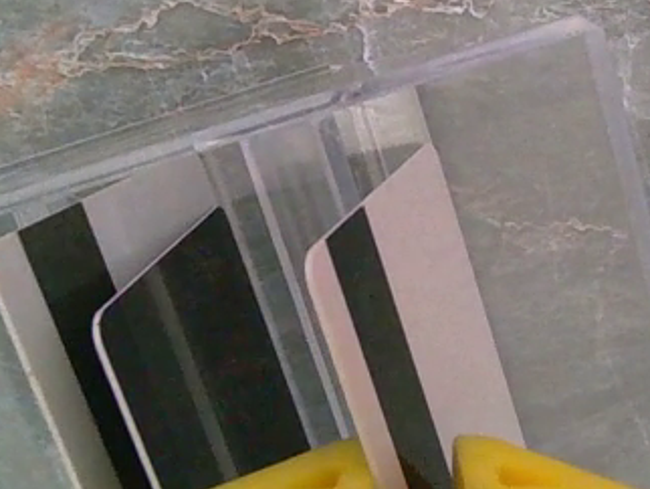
[request] From this vantage point, how far off is the spot at pixel <368, 132>? Round it. Write numbers in words.
[reply] Fifteen centimetres.
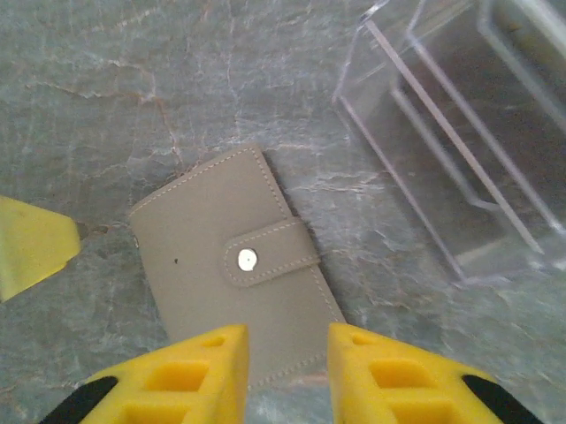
[request] From this vantage point, how far off is the spot at pixel <485, 17>? Round it. Write numbers in words.
[reply] Fifteen centimetres.
